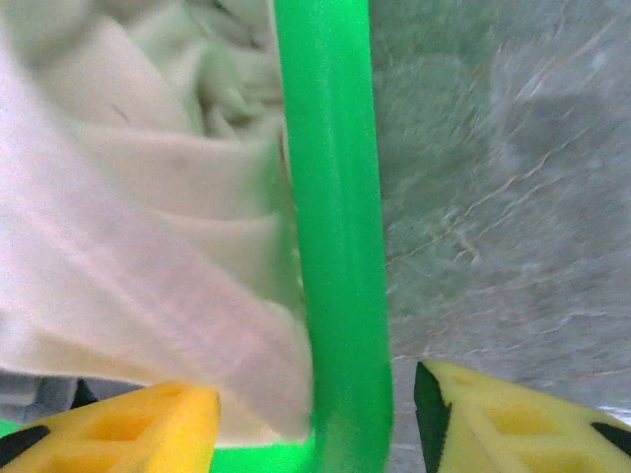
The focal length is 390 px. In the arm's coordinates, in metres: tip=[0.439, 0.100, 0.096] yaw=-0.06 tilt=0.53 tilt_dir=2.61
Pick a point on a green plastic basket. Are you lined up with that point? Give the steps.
Green plastic basket: pixel (322, 33)
Where the gripper would land: (406, 280)
Error right in the picture ≈ 0.012 m (as if seen from straight overhead; perspective puts the point's pixel left of the landing spot)
Error up in the picture ≈ 0.071 m
Picture right, in the arm's axes = (cos(yaw), sin(yaw)) = (cos(-0.06), sin(-0.06)) = (0.998, -0.060)
Picture up, in the arm's axes = (-sin(yaw), cos(yaw)) = (0.060, 0.998)
Move = error right · picture right + error up · picture up = 0.012 · (0.998, -0.060) + 0.071 · (0.060, 0.998) = (0.016, 0.070) m
Target = tip + move = (0.439, 0.100) + (0.016, 0.070) = (0.455, 0.170) m
Length of the move = √(0.016² + 0.070²) = 0.072 m
Lined up (within 0.02 m)? 0.072 ≥ 0.02, so no
